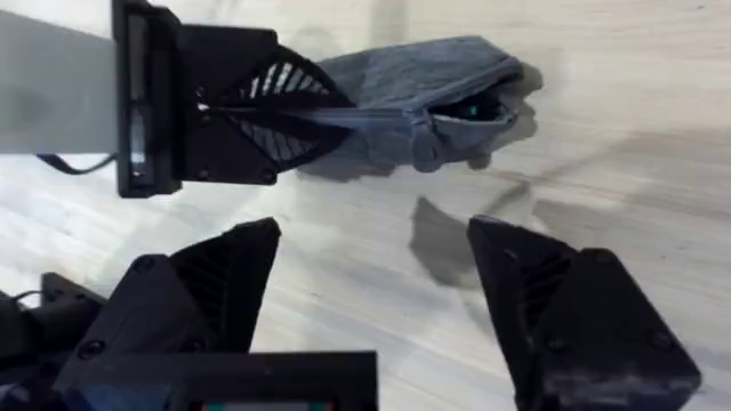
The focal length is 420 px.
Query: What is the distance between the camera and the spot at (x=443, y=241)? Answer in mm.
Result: Around 324mm.
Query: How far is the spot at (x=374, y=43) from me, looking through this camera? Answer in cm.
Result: Around 34.0cm.
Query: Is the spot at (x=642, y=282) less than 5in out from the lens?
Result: Nope.
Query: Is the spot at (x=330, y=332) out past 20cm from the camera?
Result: Yep.
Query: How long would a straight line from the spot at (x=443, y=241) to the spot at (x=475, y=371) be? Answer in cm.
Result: Around 10.2cm.
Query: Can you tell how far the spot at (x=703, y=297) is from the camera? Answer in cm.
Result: Around 25.4cm.
